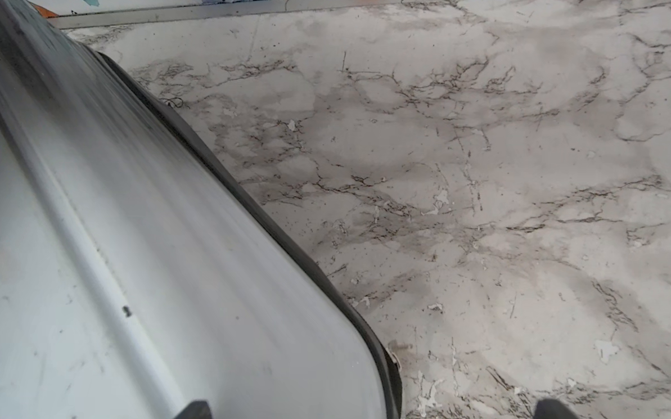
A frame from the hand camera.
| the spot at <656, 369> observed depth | 249 mm |
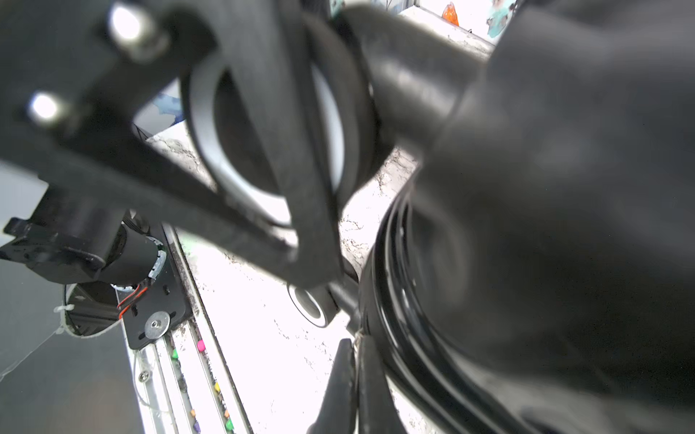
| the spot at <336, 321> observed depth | 296 mm |
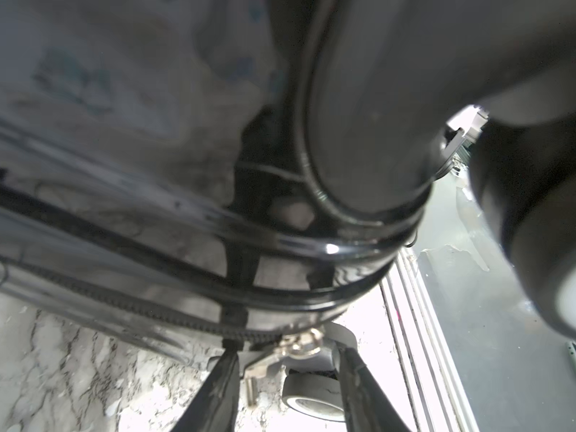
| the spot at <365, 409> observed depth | 62 mm |
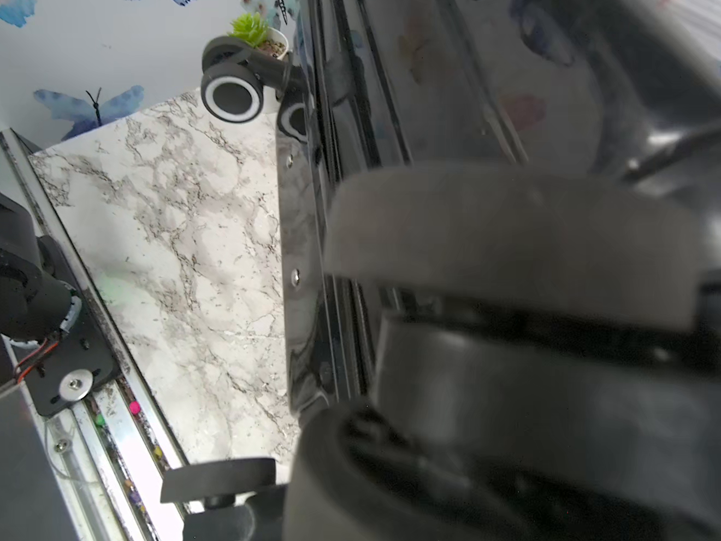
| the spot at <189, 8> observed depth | 560 mm |
